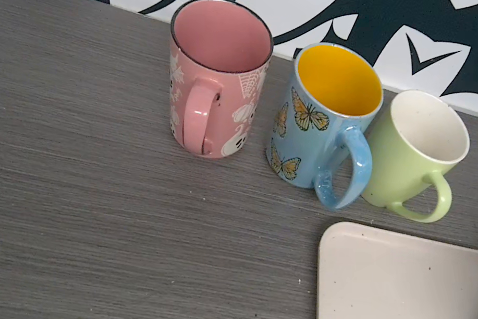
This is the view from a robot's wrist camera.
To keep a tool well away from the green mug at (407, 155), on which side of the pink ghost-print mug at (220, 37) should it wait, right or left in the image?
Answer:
Left.
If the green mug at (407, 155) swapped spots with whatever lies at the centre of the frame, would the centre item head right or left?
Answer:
Right.
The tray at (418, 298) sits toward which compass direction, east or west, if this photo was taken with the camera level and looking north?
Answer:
East.
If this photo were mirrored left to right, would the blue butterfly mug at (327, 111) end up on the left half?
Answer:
Yes.
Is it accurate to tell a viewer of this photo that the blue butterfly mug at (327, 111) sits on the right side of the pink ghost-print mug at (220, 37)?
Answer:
Yes.
